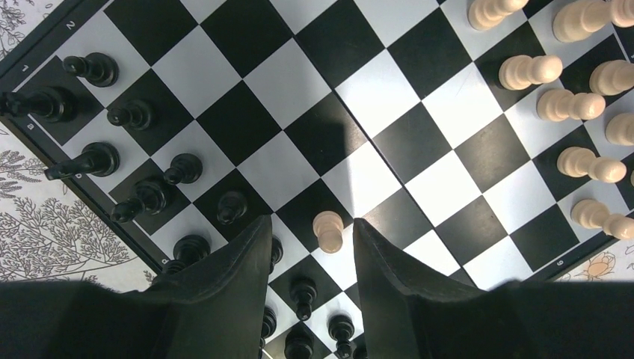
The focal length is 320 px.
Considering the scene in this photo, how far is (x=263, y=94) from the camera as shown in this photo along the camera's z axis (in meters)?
0.160

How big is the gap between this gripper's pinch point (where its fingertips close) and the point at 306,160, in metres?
0.037

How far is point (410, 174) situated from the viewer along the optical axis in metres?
0.173

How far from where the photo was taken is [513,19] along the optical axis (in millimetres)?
156

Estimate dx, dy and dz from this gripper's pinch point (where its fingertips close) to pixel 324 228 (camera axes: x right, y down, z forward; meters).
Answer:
(0.005, 0.004, 0.013)

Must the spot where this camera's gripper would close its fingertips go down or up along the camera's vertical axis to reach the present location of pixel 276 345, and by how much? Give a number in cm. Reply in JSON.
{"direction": "down", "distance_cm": 8.2}

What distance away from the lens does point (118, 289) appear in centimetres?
20.2

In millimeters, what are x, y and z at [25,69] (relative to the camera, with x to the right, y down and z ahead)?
(-142, -55, 154)

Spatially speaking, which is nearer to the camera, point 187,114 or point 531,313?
point 531,313

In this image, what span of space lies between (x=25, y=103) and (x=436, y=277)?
175 mm

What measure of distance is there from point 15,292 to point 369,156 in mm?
151

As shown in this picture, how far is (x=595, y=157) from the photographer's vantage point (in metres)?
0.162

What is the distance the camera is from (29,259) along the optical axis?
0.642ft

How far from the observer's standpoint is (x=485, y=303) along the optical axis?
0.128 ft

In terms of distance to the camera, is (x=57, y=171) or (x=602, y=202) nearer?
(x=57, y=171)

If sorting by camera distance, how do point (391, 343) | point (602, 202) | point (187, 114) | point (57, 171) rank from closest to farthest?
point (391, 343), point (57, 171), point (187, 114), point (602, 202)

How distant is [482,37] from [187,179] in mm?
162

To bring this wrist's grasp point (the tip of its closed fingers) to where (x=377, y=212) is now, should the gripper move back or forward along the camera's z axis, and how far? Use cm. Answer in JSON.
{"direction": "forward", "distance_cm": 2.9}

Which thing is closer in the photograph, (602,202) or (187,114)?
(187,114)

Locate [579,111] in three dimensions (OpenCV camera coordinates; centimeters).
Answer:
(11.8, -3.3, 14.4)

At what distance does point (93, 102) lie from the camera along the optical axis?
0.520 ft

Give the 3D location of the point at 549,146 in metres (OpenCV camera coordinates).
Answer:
(0.125, -0.019, 0.172)

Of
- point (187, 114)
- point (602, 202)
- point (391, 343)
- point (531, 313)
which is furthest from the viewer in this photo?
point (602, 202)

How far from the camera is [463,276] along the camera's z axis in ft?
0.623

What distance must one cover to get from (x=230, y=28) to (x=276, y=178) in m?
0.076

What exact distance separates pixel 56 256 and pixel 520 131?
28.0 centimetres

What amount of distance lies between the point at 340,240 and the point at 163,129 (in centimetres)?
10.5
